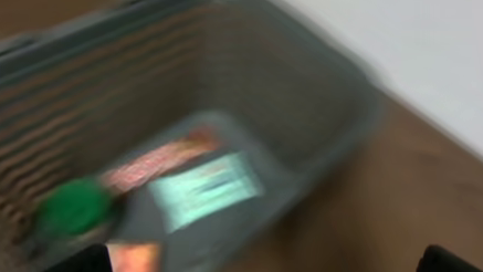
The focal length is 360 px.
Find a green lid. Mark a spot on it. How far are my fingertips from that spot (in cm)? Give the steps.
Where the fingertips would meet: pixel (258, 265), depth ≈ 9.5 cm
Green lid: pixel (76, 205), depth ≈ 44.5 cm
Forward = object depth − fingertip depth = 44.5 − 9.5 = 35.0 cm
Right of the fingertips ≈ -23.0 cm
Down from the fingertips ≈ 5.0 cm
Distance = √(forward² + right² + down²) = √(35.0² + (-23.0)² + 5.0²) = 42.2 cm
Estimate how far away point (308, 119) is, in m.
0.510
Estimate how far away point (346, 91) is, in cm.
43.6
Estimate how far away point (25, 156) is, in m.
0.423
